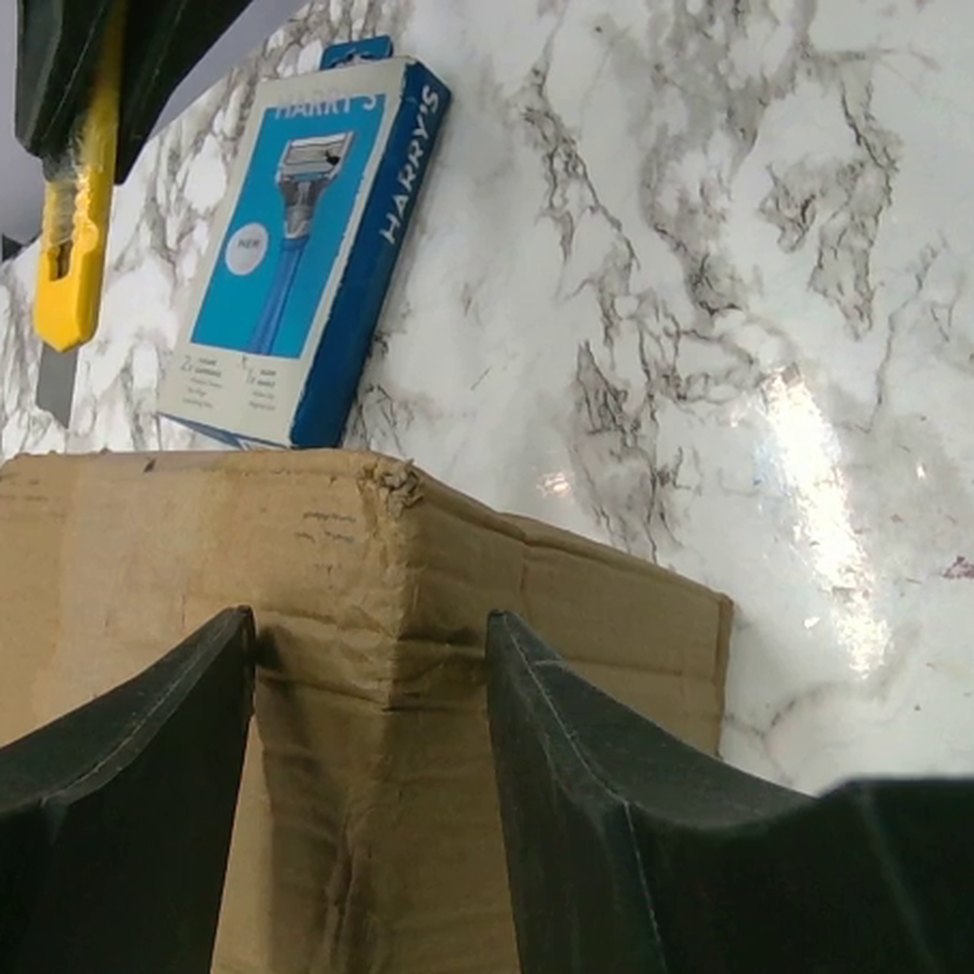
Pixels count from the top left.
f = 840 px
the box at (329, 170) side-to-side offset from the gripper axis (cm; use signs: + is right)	-3.1
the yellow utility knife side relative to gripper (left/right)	left
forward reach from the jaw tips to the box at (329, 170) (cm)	31.7
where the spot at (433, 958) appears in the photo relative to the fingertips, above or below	below
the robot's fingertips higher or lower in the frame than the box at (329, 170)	lower
